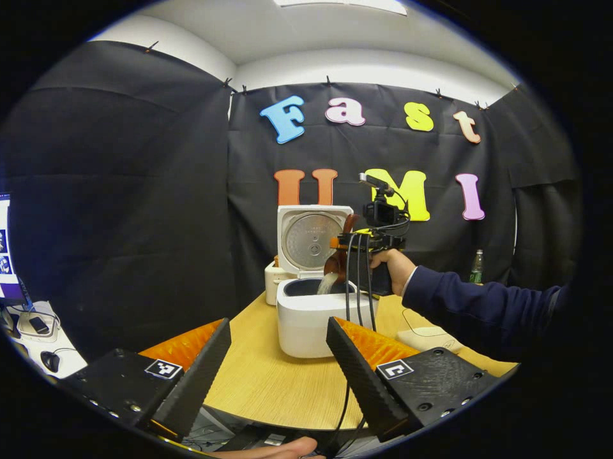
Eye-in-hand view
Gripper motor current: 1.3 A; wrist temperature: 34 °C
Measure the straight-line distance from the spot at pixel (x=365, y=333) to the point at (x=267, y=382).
The distance is about 36.4 centimeters.
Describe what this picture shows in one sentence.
A person's arm holds a camera-equipped gripper device over an open white rice cooker on a wooden table, with black curtains and colourful letters behind.
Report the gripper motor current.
1.3 A
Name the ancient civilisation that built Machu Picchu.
The Inca.
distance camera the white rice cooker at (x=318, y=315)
It's about 37.8 centimeters away.
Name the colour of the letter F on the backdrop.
Light blue.
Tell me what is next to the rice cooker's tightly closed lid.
The rice cooker's lid isn't closed; it is standing open.
